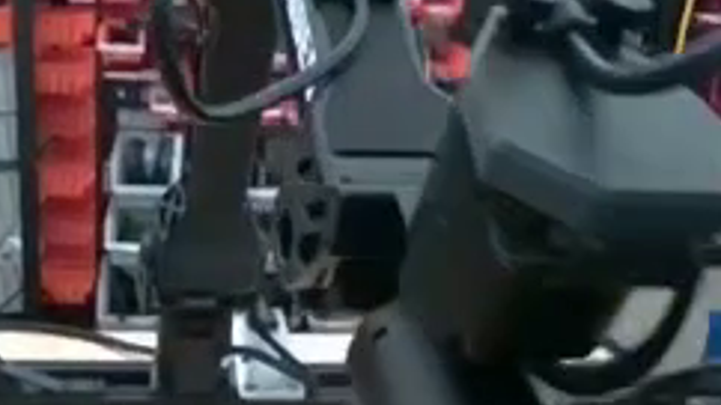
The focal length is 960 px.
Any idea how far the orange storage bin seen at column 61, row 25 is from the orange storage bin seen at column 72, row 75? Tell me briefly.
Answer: Somewhere around 0.129 m.
